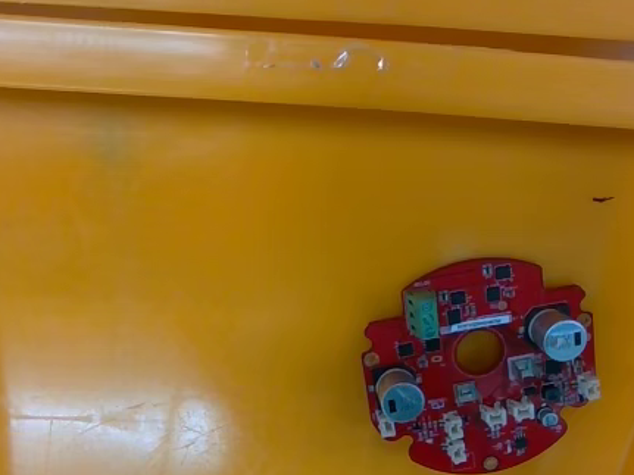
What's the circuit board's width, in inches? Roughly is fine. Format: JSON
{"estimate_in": 4}
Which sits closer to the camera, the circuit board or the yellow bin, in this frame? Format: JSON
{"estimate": "yellow bin"}
